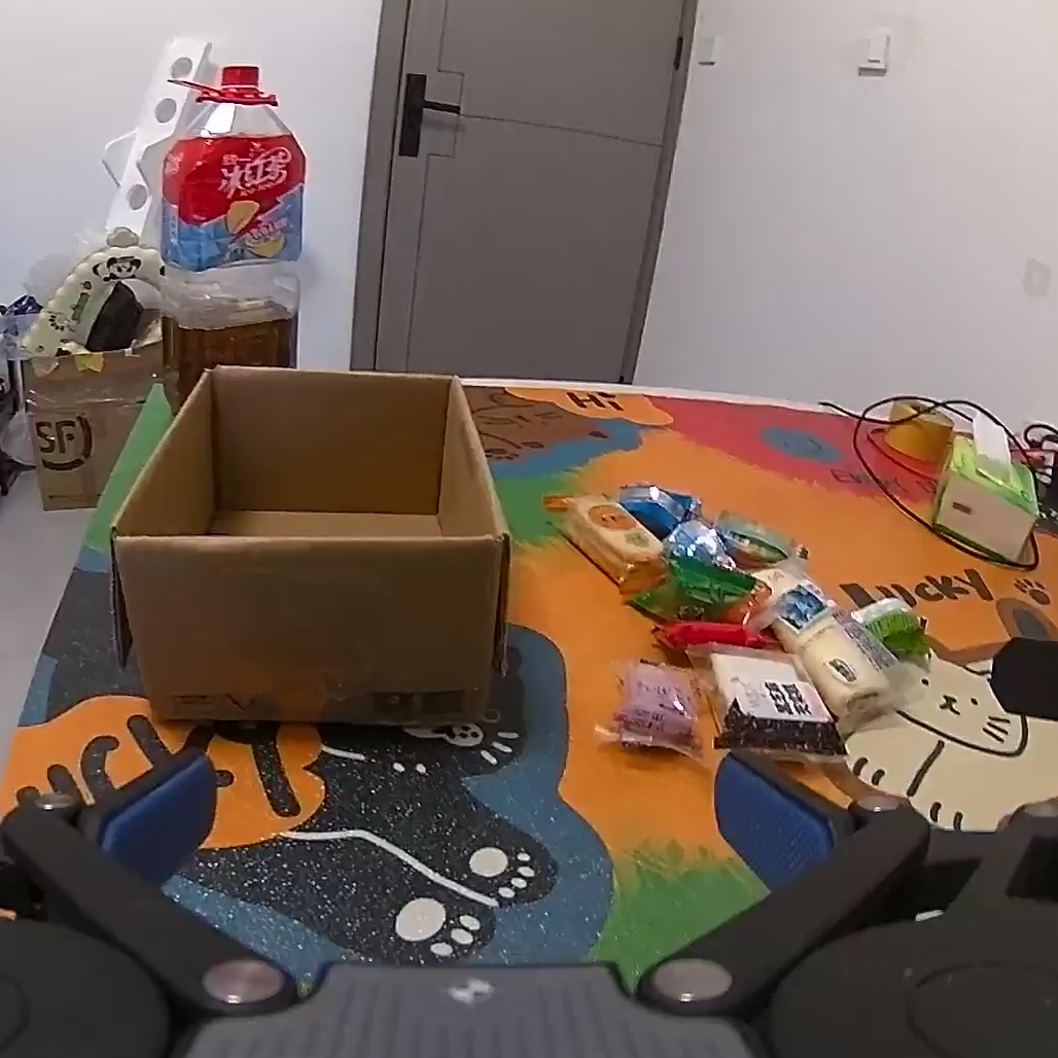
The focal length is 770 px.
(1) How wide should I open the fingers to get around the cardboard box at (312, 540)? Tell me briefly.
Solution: The estimated width of the cardboard box at (312, 540) is 15.0 cm.
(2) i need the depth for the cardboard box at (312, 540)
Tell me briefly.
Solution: The cardboard box at (312, 540) has a depth from the camera of 27.4 cm.
